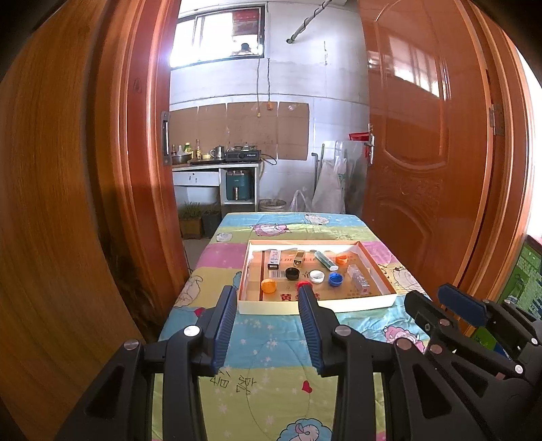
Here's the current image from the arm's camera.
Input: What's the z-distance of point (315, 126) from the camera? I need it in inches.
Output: 79
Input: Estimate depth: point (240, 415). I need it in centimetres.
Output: 18
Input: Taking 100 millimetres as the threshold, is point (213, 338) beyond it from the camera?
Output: no
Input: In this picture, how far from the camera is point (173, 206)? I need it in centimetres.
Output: 37
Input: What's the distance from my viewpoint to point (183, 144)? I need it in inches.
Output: 82
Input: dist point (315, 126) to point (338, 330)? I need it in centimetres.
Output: 236
